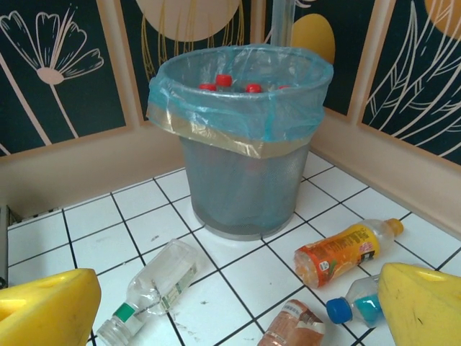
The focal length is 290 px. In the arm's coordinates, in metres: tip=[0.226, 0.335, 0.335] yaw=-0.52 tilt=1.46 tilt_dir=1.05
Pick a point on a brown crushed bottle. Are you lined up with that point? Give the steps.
Brown crushed bottle: pixel (295, 324)
Where the gripper would land if it went straight down: below the picture
Error right in the picture ≈ 0.075 m
Error up in the picture ≈ 0.128 m
Picture right, in the arm's axes = (cos(yaw), sin(yaw)) = (cos(-0.52), sin(-0.52)) = (0.868, -0.497)
Picture up, in the arm's axes = (-sin(yaw), cos(yaw)) = (0.497, 0.868)
Move = error right * picture right + error up * picture up = 0.075 * (0.868, -0.497) + 0.128 * (0.497, 0.868) = (0.129, 0.074) m
Target = tip + move = (0.226, 0.335) + (0.129, 0.074) = (0.355, 0.409) m
Distance to move = sqrt(0.129^2 + 0.074^2) = 0.149 m
Lined up (within 0.02 m)? 0.149 >= 0.02, so no
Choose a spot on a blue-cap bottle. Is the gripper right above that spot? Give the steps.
Blue-cap bottle: pixel (356, 306)
Where the gripper would land if it went straight down: below the picture
Error right in the picture ≈ 0.168 m
Error up in the picture ≈ 0.165 m
Picture right, in the arm's axes = (cos(yaw), sin(yaw)) = (cos(-0.52), sin(-0.52)) = (0.868, -0.497)
Picture up, in the arm's axes = (-sin(yaw), cos(yaw)) = (0.497, 0.868)
Move = error right * picture right + error up * picture up = 0.168 * (0.868, -0.497) + 0.165 * (0.497, 0.868) = (0.228, 0.060) m
Target = tip + move = (0.226, 0.335) + (0.228, 0.060) = (0.454, 0.395) m
Distance to move = sqrt(0.228^2 + 0.060^2) = 0.236 m
Lined up (within 0.02 m)? 0.236 >= 0.02, so no
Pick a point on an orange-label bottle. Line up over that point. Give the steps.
Orange-label bottle: pixel (346, 252)
Where the gripper would land if it went straight down: below the picture
Error right in the picture ≈ 0.173 m
Error up in the picture ≈ 0.237 m
Picture right, in the arm's axes = (cos(yaw), sin(yaw)) = (cos(-0.52), sin(-0.52)) = (0.868, -0.497)
Picture up, in the arm's axes = (-sin(yaw), cos(yaw)) = (0.497, 0.868)
Move = error right * picture right + error up * picture up = 0.173 * (0.868, -0.497) + 0.237 * (0.497, 0.868) = (0.268, 0.120) m
Target = tip + move = (0.226, 0.335) + (0.268, 0.120) = (0.494, 0.455) m
Distance to move = sqrt(0.268^2 + 0.120^2) = 0.294 m
Lined up to begin with (within 0.02 m)? 0.294 >= 0.02, so no
